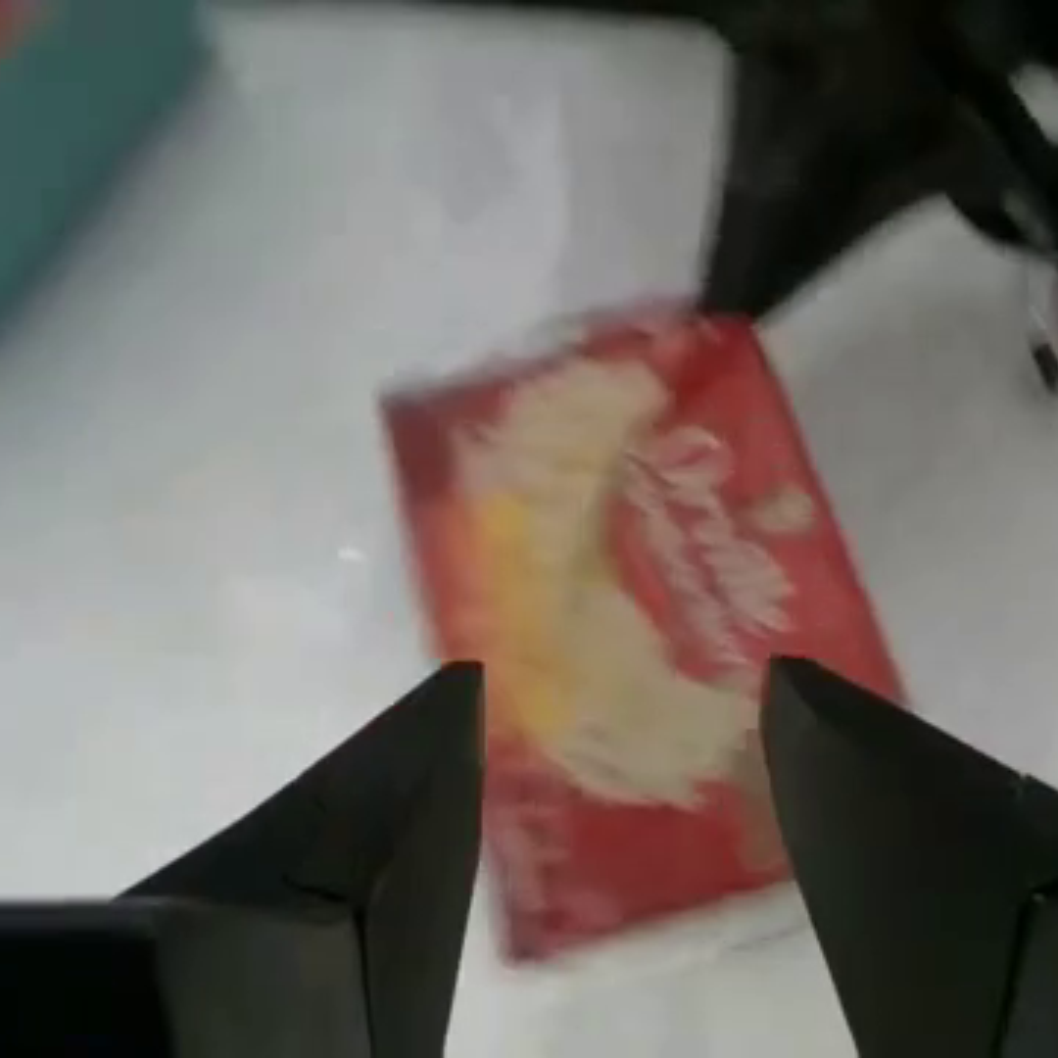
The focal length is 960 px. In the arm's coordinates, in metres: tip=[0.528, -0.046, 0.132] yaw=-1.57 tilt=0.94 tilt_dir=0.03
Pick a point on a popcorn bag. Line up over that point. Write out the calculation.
Popcorn bag: pixel (630, 548)
Going straight down, the gripper lands at: (609, 938)
Error right in the image ≈ 0.006 m
Error up in the image ≈ 0.069 m
Image right, in the arm's axes = (cos(yaw), sin(yaw)) = (cos(-1.57), sin(-1.57)) = (0.001, -1.000)
Image up, in the arm's axes = (-sin(yaw), cos(yaw)) = (1.000, 0.001)
Move = error right × image right + error up × image up = 0.006 × (0.001, -1.000) + 0.069 × (1.000, 0.001) = (0.069, -0.006) m
Target = tip + move = (0.528, -0.046) + (0.069, -0.006) = (0.597, -0.052) m
Length of the move = √(0.069² + (-0.006)²) = 0.069 m
Lined up before the move (within 0.02 m)? 0.069 ≥ 0.02, so no
